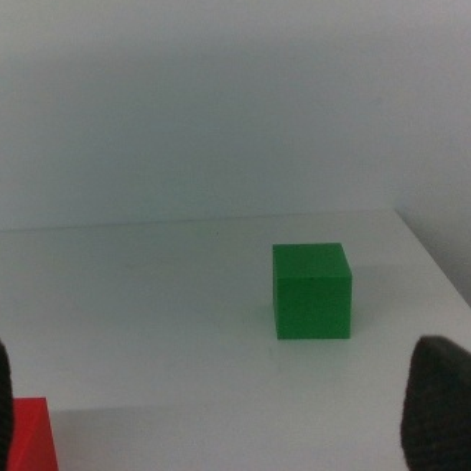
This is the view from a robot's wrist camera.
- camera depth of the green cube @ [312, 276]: 43.8 centimeters
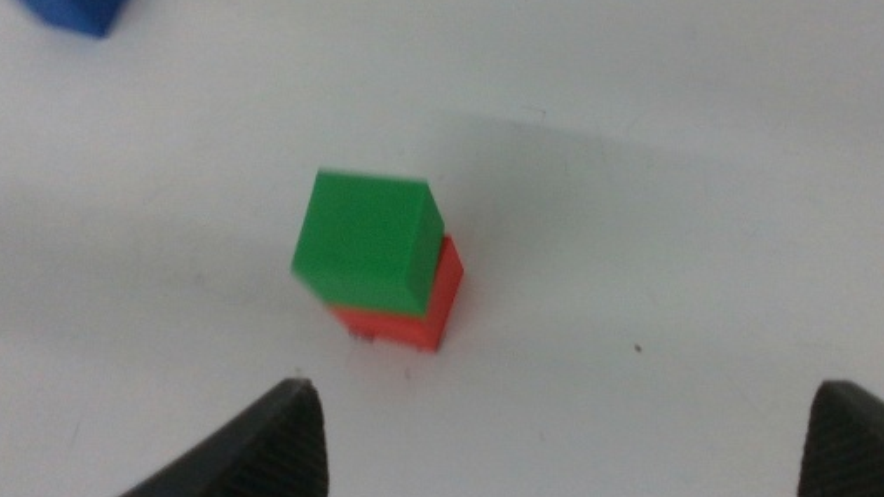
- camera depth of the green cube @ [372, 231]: 34.6 centimeters
